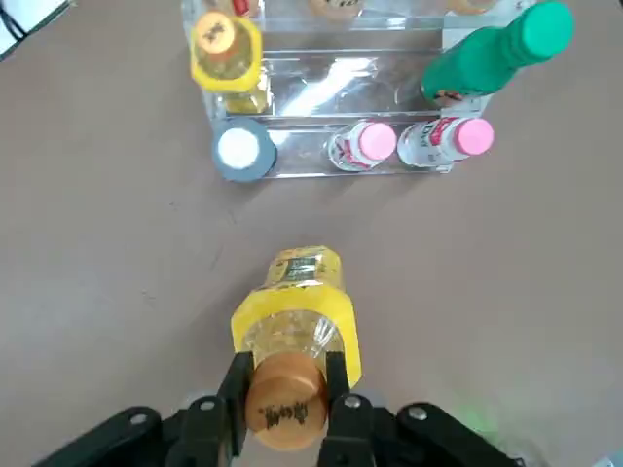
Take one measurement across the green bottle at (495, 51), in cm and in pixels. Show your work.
Physical span ≈ 5.8 cm
Edge pixels: (481, 28), (511, 77)
Apparent span = √((511 − 481)² + (77 − 28)²) = 57 px
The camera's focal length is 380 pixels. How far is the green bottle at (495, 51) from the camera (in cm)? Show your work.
Distance from the camera = focal length × physical span ÷ apparent span = 380 × 5.8 ÷ 57 = 38.7 cm
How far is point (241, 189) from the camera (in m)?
0.600
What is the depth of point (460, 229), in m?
0.636
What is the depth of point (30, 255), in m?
0.594
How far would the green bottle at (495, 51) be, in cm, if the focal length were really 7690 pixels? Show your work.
Distance from the camera = focal length × physical span ÷ apparent span = 7690 × 5.8 ÷ 57 = 782.5 cm
